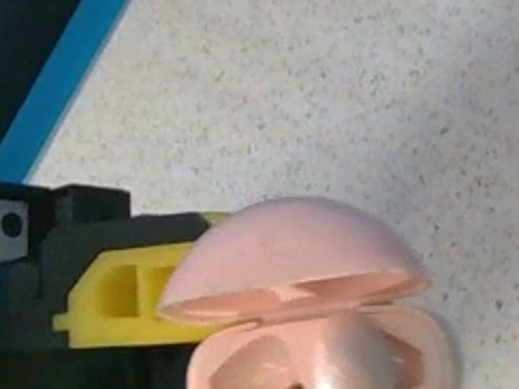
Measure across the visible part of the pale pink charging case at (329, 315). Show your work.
True size: about 4.5 cm
Endpoints: (190, 359), (425, 286)
Size in pixels = sqrt((425 - 190)^2 + (359 - 286)^2) = 246 px
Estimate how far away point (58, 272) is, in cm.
17.7
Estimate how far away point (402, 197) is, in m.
0.44
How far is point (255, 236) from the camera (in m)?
0.14
